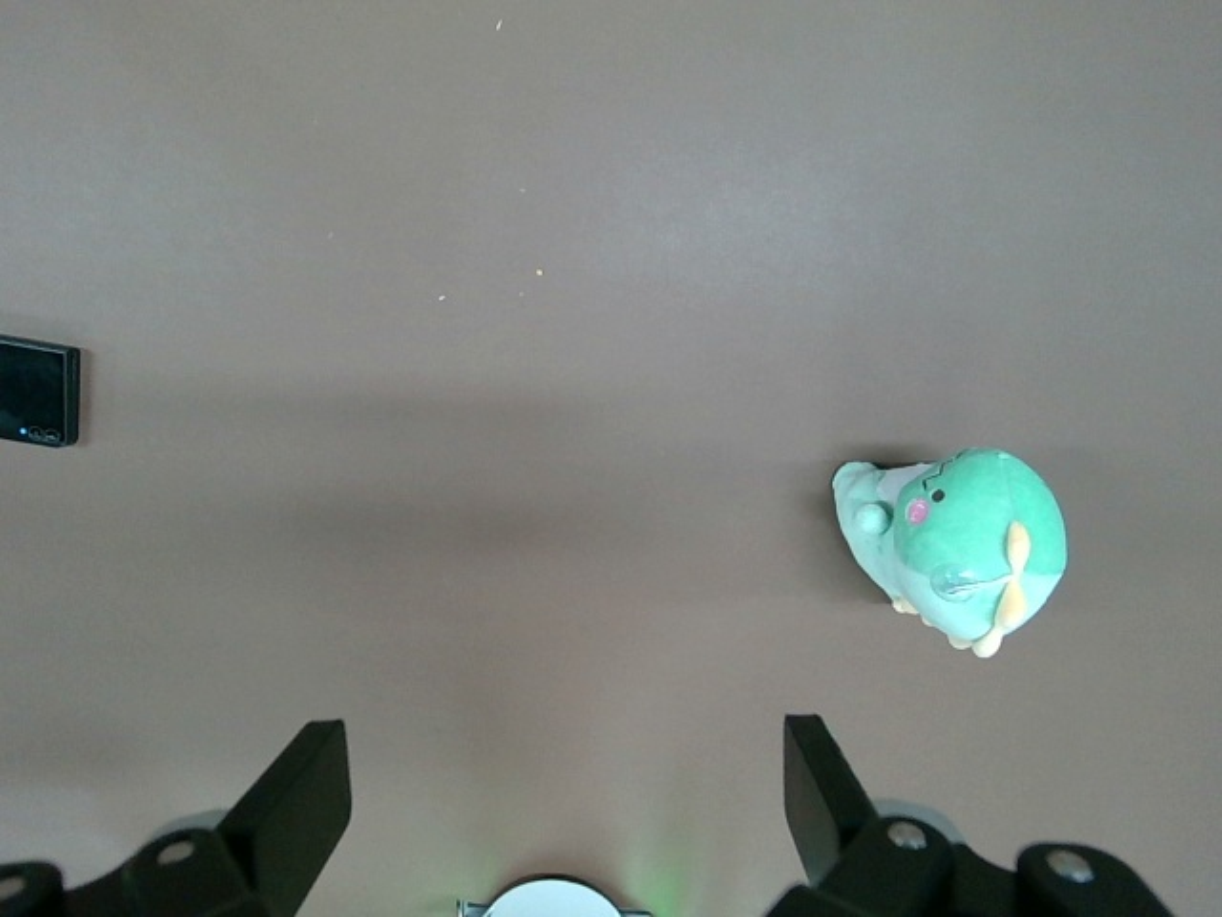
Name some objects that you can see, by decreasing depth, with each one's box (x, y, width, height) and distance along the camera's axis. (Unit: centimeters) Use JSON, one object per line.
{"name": "black electronic device", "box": [0, 336, 80, 111], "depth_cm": 58.9}
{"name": "green plush toy", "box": [832, 449, 235, 208], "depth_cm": 44.6}

